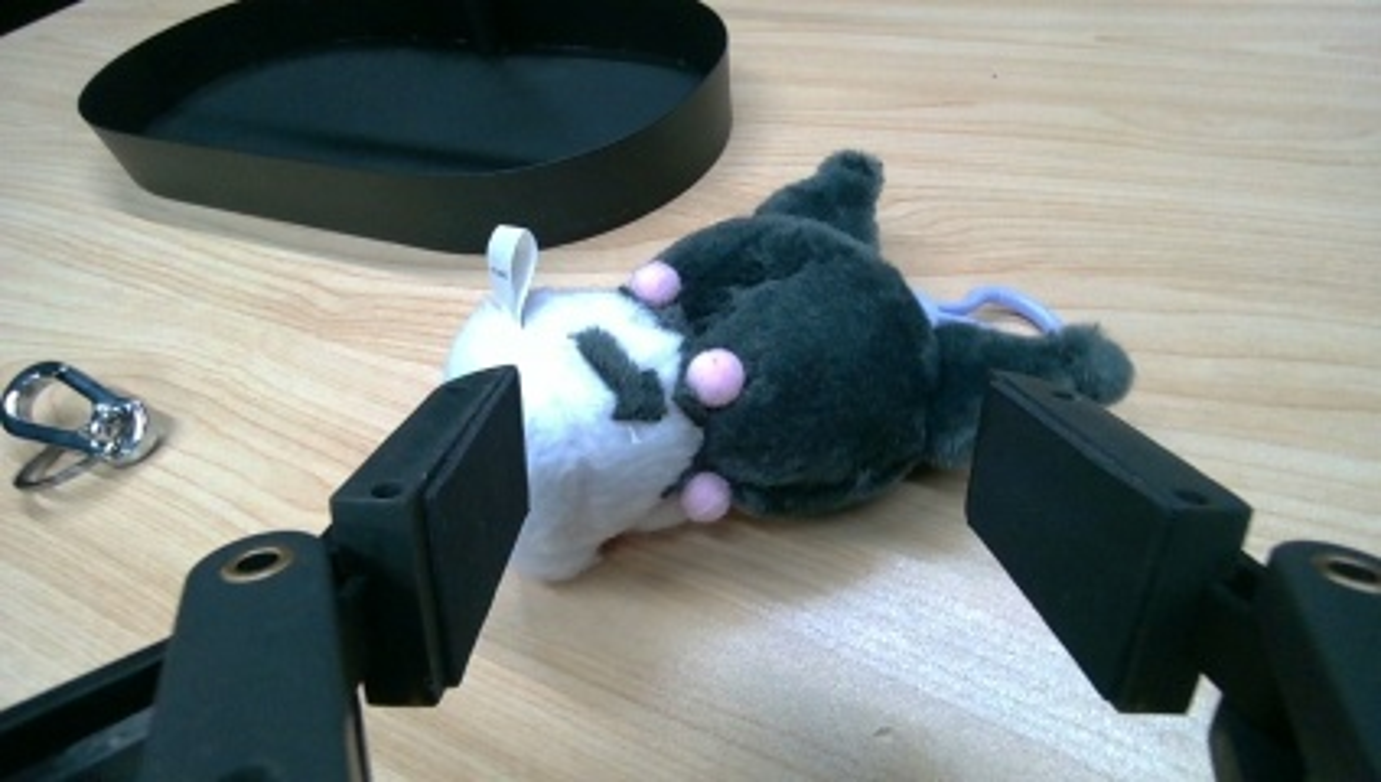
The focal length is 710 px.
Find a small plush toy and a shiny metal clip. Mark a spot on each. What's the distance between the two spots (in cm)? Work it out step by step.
Small plush toy: pixel (750, 382), depth ≈ 13.1 cm
Shiny metal clip: pixel (118, 434), depth ≈ 19.1 cm
Difference across the image ≈ 16.7 cm
Depth difference = 19.1 - 13.1 = 6.0 cm
Distance = sqrt(difference across the image^2 + depth difference^2) = sqrt(16.7^2 + 6.0^2) = 17.7 cm
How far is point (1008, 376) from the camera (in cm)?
9.4
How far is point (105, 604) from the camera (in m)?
0.164
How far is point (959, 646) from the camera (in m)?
0.134
